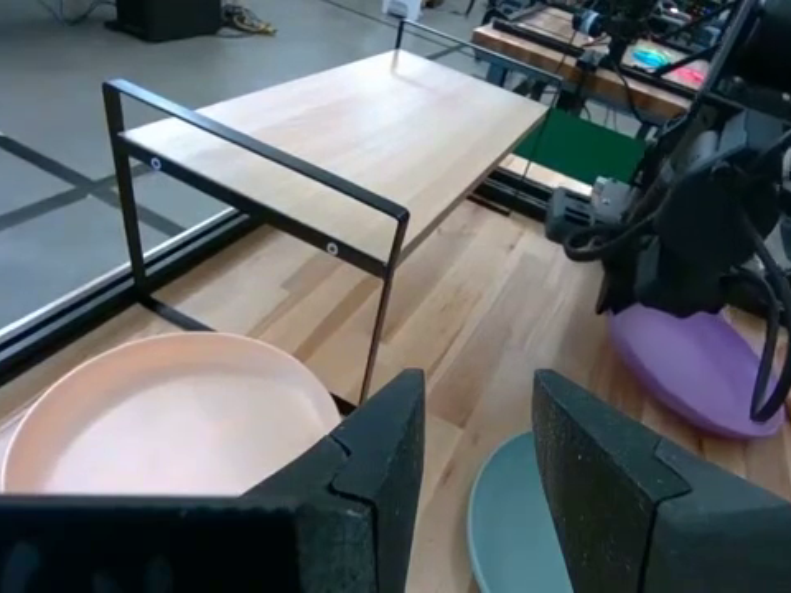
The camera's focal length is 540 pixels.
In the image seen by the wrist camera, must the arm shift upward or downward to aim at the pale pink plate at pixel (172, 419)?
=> down
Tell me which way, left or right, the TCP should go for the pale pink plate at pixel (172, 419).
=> left
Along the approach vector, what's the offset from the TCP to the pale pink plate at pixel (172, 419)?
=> 20.8 centimetres
